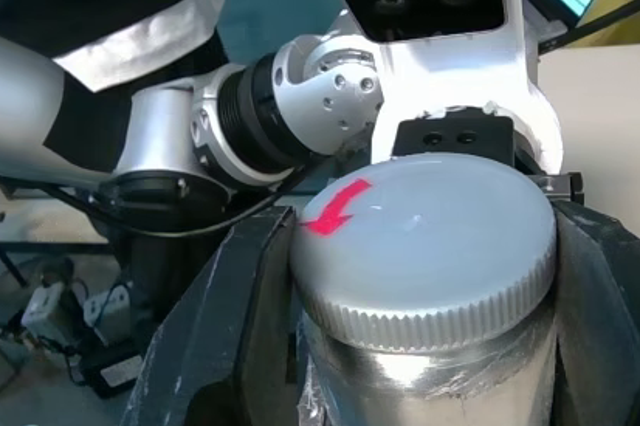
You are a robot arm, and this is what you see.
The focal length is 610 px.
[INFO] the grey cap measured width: 2.0 in
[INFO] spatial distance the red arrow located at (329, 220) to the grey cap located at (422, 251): 0.9 in
